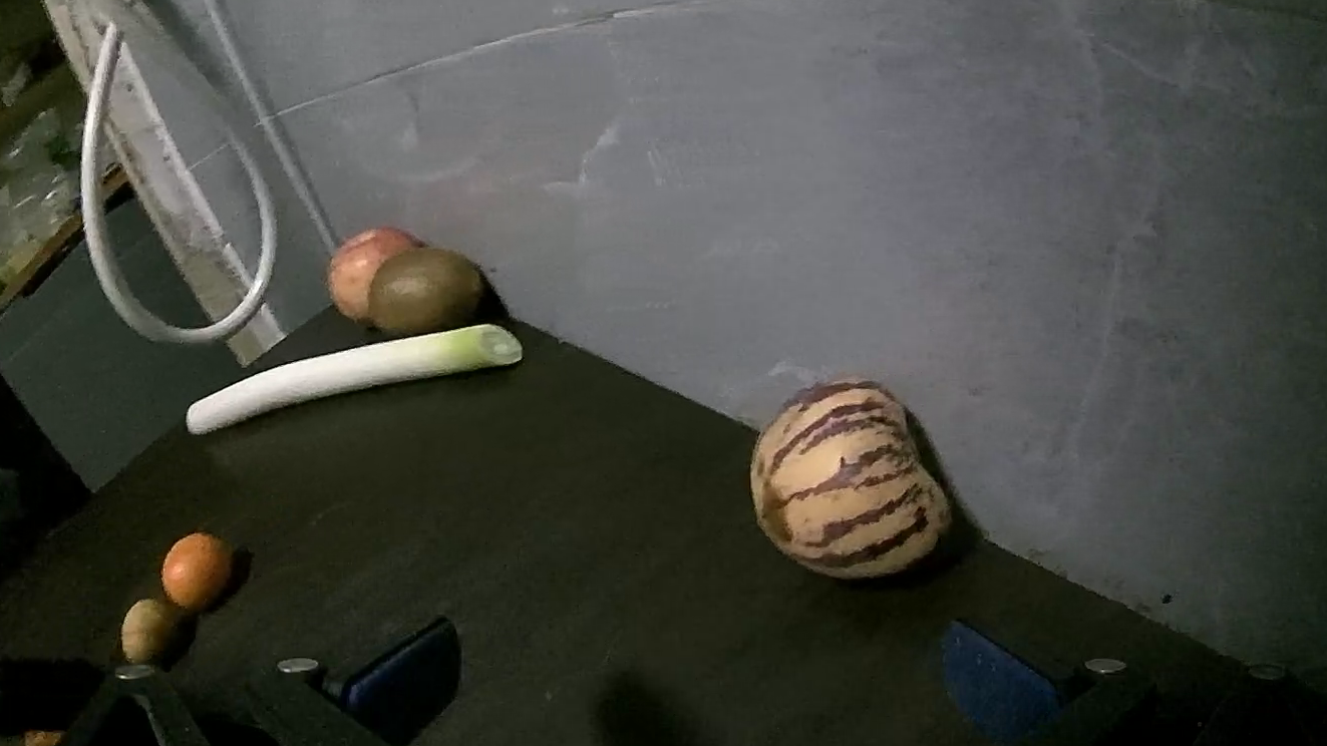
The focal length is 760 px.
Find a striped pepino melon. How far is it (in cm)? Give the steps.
Location: (846, 499)
Endpoints: (797, 395), (884, 575)
Size in the image = √((884 - 797)² + (575 - 395)²) = 200 px
Real size ≈ 4.9 cm
Depth = focal length × real size / size in the image = 760 × 4.9 / 200 = 18.6 cm
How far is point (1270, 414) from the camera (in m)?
0.113
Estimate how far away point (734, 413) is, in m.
0.273
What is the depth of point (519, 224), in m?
0.314
